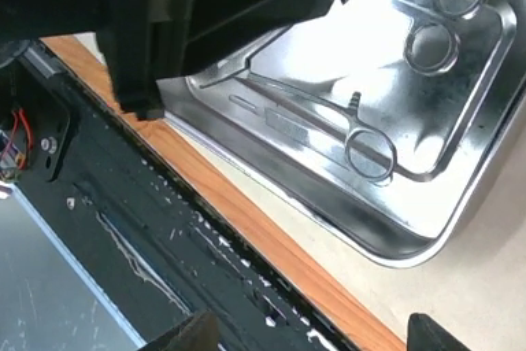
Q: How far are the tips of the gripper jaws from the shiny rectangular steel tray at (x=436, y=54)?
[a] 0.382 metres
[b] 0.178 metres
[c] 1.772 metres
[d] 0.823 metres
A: [b]
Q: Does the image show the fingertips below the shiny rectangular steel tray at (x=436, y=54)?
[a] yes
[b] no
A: [a]
